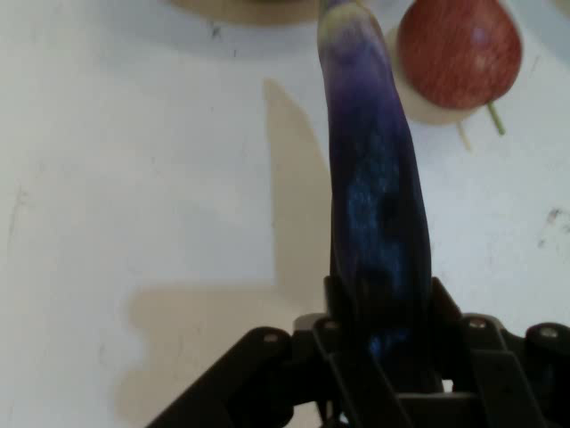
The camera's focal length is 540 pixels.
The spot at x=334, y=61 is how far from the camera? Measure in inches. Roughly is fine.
7 inches.
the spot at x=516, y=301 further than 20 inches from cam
No.
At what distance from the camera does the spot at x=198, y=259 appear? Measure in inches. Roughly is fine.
12 inches.
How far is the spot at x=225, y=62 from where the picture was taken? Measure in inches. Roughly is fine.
12 inches.
